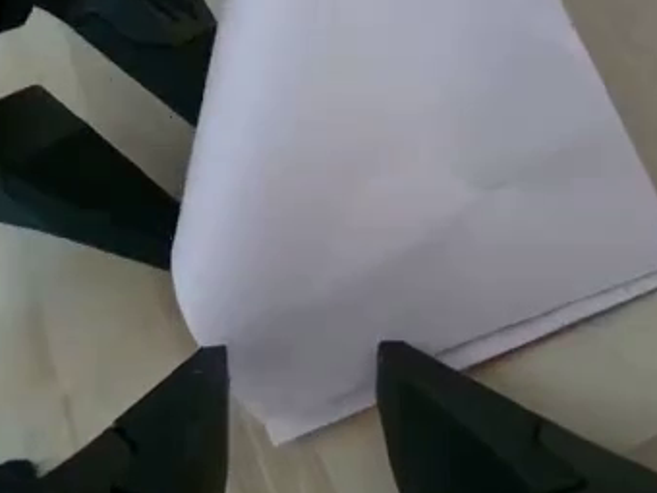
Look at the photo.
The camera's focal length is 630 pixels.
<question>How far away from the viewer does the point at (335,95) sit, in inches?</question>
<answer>4.2</answer>
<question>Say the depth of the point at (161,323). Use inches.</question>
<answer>5.3</answer>
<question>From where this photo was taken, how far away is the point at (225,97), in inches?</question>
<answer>4.5</answer>
